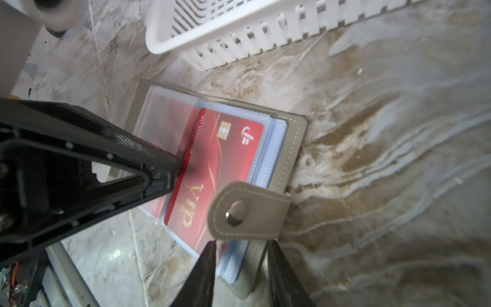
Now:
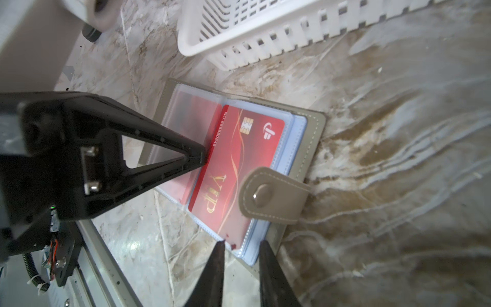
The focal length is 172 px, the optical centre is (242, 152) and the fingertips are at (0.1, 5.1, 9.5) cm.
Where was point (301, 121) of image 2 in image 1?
[281, 125]
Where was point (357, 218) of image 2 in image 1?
[341, 228]
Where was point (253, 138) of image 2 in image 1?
[231, 143]
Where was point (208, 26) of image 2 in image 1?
[182, 22]
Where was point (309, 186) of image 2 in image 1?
[291, 196]
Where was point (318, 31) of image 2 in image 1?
[297, 30]
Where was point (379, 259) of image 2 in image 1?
[364, 271]
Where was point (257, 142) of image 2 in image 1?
[236, 148]
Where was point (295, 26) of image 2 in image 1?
[273, 24]
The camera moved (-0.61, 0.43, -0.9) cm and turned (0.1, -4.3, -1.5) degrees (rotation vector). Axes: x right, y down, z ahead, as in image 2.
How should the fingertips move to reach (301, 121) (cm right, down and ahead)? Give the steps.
Match in image 1: (281, 125)
Lens distortion: small
Corrected for the turn = (281, 125) rotated by (-0.1, 4.3, 1.5) degrees = (296, 126)
Parallax in x = 296 - 301 = -5 px, too small to triangulate
Depth by eye ≈ 11.0 cm
Right of the camera ≈ 3.8 cm
Down from the camera ≈ -1.8 cm
From the fingertips = (right, down, depth) - fingertips = (3.8, -1.8, 11.0) - (0.1, 5.1, 9.5) = (3.7, -6.9, 1.5) cm
Is that point where the fingertips would close? no
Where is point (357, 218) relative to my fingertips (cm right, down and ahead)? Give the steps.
Match in image 1: (341, 228)
Lens distortion: small
Corrected for the turn = (341, 228) rotated by (-0.1, 4.3, 1.5) degrees = (357, 235)
Parallax in y = 235 - 218 = 17 px
Pixels from centre = 235 - 152 = 83 px
Depth = (focal length × move down - pixels from centre × move ahead) / parallax = (172 × 0.43 - 83 × (-0.9)) / 17 = (73.96 - (-74.7)) / 17 = 148.66 / 17 = 8.7 cm
Right of the camera ≈ 5.9 cm
Down from the camera ≈ 3.2 cm
From the fingertips = (right, down, depth) - fingertips = (5.9, 3.2, 8.7) - (0.1, 5.1, 9.5) = (5.8, -1.9, -0.8) cm
Is that point where the fingertips would close? no
